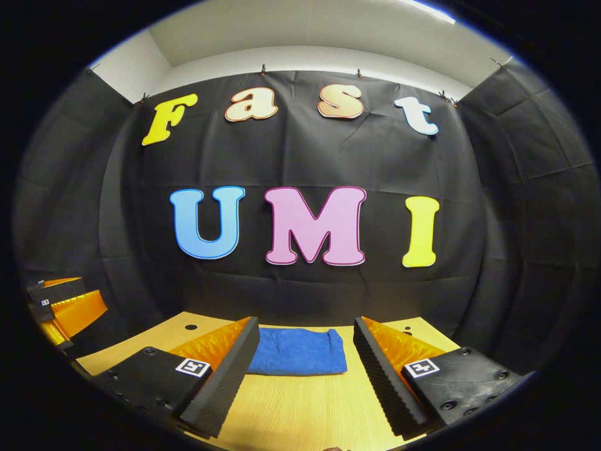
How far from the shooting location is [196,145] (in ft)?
2.458

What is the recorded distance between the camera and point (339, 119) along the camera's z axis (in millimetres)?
787

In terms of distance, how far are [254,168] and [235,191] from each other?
131 millimetres

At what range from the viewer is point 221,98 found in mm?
754

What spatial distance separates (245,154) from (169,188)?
0.389 meters

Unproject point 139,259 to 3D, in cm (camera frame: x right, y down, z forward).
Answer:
(-81.1, 18.6, 75.1)

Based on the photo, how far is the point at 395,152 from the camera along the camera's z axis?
2.534 feet

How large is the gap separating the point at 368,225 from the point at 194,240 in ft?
2.389

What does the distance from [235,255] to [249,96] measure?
2.906 feet

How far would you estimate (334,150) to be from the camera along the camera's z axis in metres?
0.781

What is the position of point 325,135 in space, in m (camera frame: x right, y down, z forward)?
(0.104, -0.441, 0.784)

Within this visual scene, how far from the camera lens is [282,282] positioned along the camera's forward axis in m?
0.781

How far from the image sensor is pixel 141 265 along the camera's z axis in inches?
29.87

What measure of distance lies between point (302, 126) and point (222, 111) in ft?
1.315

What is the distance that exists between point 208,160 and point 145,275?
2.376ft

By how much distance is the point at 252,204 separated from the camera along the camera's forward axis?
79.1 centimetres

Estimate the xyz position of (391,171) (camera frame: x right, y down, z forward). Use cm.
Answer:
(38.7, -26.2, 76.9)

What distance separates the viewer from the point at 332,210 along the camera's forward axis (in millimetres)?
767
